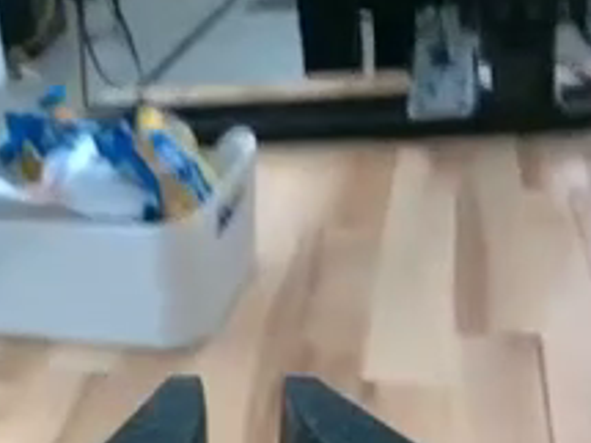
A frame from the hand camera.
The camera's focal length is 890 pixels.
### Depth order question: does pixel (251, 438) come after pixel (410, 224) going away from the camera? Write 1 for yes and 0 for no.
0

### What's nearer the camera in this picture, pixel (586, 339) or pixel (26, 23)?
pixel (586, 339)

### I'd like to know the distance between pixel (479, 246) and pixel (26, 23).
approx. 391.6 centimeters

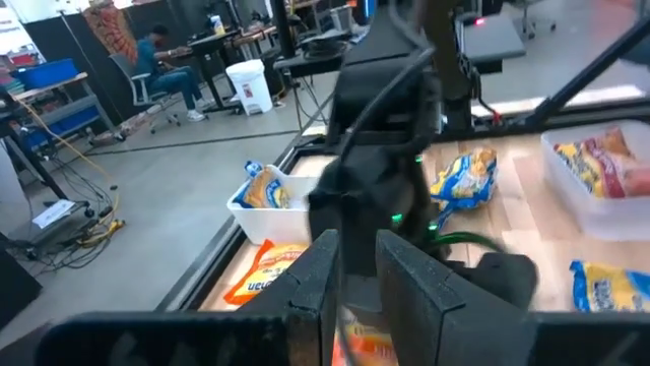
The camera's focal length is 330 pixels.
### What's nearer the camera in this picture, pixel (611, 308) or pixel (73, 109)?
pixel (611, 308)

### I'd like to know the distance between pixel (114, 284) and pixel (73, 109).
approx. 321.0 centimeters

